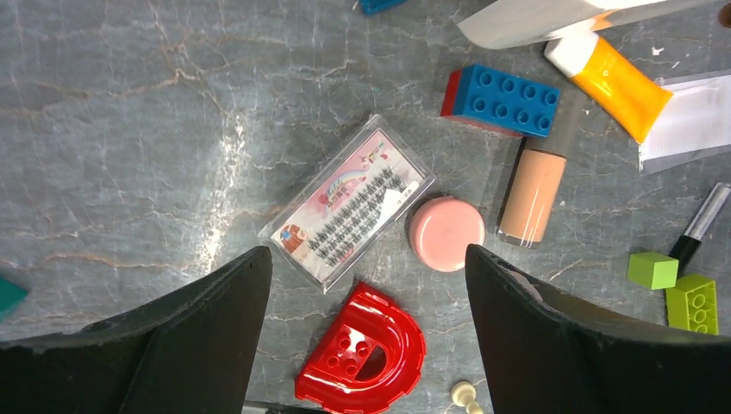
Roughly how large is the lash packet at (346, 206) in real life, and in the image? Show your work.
Real size ≈ 11.5 cm
Edges: (291, 263), (406, 147)
Size in the image = √((406 − 291)² + (263 − 147)²) = 163 px
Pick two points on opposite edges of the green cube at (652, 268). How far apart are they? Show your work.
Real size ≈ 3.2 cm
Edges: (649, 288), (655, 253)
Size in the image = √((655 − 649)² + (288 − 253)²) = 36 px
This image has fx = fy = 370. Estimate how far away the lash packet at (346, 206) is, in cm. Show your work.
Distance = focal length × real size / size in the image = 370 × 11.5 / 163 = 26.1 cm
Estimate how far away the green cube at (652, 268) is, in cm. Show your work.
Distance = focal length × real size / size in the image = 370 × 3.2 / 36 = 32.9 cm
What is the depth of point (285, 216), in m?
0.260
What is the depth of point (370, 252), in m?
0.279
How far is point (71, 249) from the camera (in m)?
0.237
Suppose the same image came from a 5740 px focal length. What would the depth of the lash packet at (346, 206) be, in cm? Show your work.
Distance = focal length × real size / size in the image = 5740 × 11.5 / 163 = 405.0 cm
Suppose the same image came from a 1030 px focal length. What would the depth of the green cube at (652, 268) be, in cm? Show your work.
Distance = focal length × real size / size in the image = 1030 × 3.2 / 36 = 91.6 cm
